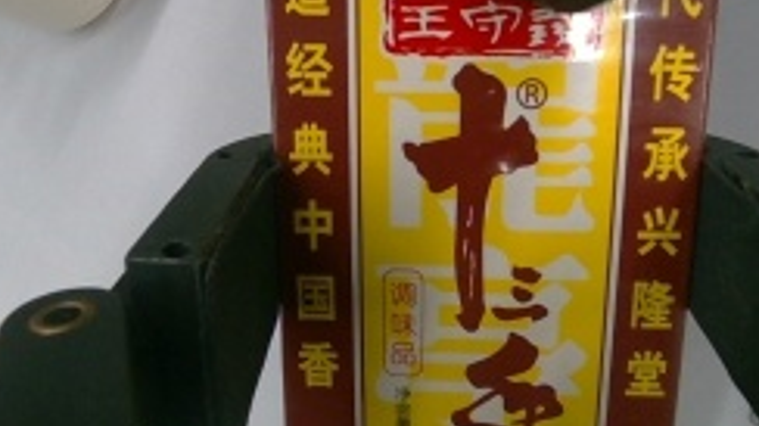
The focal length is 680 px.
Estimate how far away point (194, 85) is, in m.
0.203
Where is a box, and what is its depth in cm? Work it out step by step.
Position in the image: (489, 119)
Edges: (273, 119), (699, 132)
Apparent span = √((699 − 273)² + (132 − 119)²) = 426 px
Real span ≈ 5.2 cm
Depth = focal length × real span ÷ apparent span = 680 × 5.2 ÷ 426 = 8.3 cm
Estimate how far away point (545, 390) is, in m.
0.087
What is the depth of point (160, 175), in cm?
20.1
